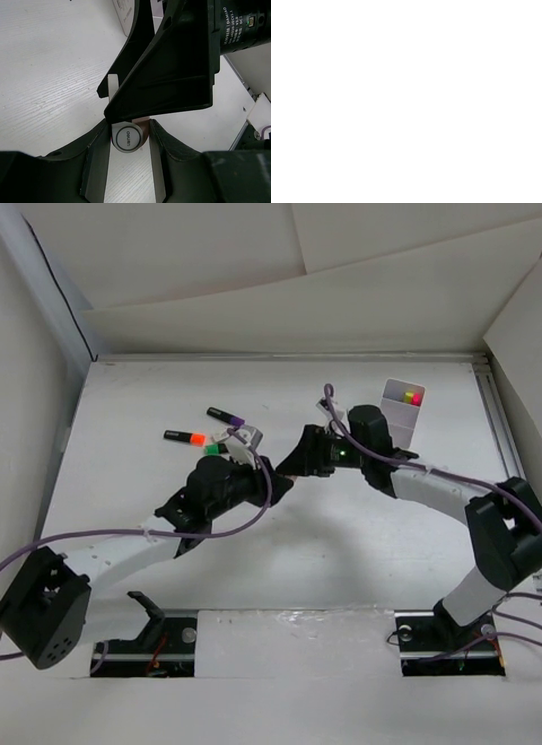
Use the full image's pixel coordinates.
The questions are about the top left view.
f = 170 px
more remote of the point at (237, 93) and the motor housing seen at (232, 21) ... The point at (237, 93)
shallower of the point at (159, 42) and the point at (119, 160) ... The point at (159, 42)
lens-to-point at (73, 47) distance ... 31.5 cm
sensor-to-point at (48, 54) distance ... 28.9 cm
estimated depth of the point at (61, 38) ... 30.9 cm
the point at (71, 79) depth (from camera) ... 29.3 cm
